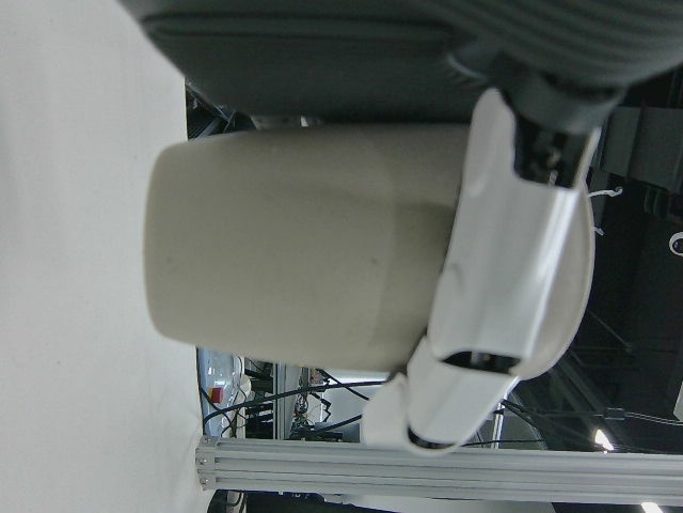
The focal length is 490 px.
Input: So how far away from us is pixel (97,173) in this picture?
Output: 36.0 centimeters.
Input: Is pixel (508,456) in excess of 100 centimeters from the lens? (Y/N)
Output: N.
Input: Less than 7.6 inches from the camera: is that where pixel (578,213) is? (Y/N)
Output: Y.
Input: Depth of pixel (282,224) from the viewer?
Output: 10.0 centimeters.
